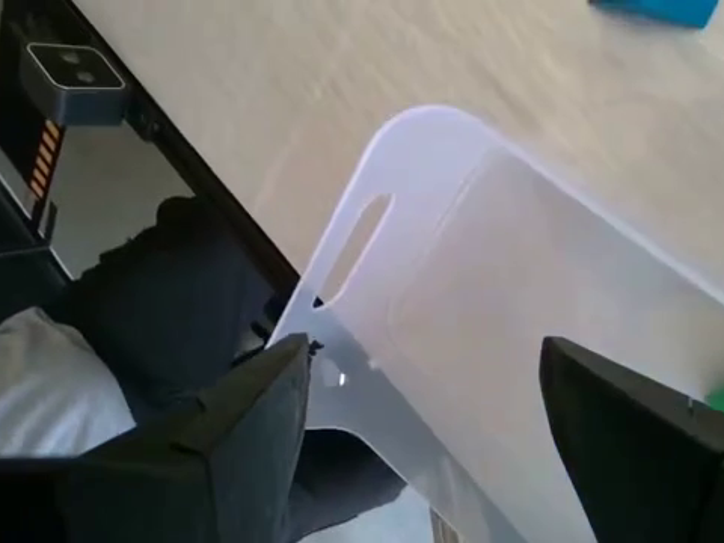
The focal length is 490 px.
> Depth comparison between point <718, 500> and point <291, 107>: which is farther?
Point <291, 107>, it's more distant.
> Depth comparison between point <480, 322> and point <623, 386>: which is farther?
Point <480, 322>, it's more distant.
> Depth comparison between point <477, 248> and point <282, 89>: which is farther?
Point <282, 89>, it's more distant.
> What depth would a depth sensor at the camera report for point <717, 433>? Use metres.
Looks like 0.059m.
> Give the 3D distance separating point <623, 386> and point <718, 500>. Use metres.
About 0.021m.
